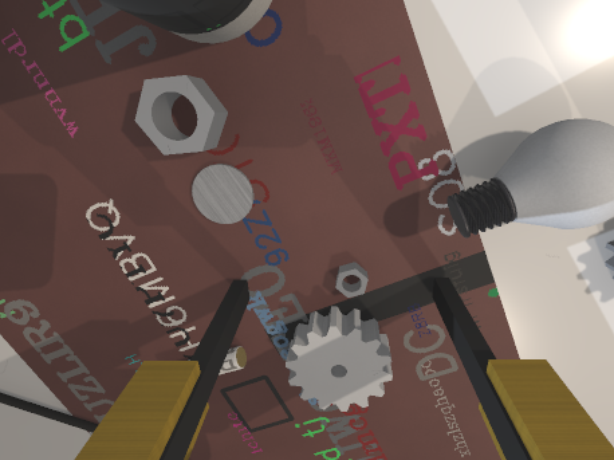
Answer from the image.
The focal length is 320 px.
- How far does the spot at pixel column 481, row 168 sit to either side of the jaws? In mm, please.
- Right by 56 mm.
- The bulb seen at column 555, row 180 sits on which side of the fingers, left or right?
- Right.
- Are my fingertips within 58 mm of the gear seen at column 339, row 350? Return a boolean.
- True
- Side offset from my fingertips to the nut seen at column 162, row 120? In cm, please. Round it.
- Left by 7 cm.
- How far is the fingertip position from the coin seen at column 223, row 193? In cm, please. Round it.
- 7 cm.
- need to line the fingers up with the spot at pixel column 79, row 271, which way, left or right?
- Left.
